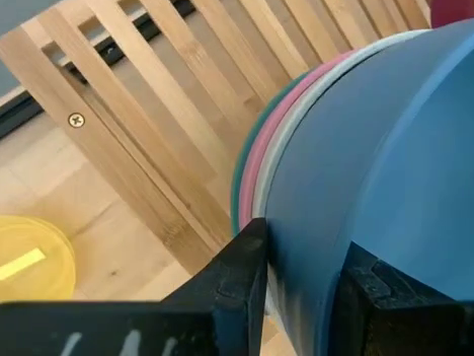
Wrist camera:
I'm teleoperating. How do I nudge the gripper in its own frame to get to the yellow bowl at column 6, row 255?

left: 0.269m, down: 0.131m, forward: 0.183m

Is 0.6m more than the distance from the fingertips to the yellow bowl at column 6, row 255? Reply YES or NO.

YES

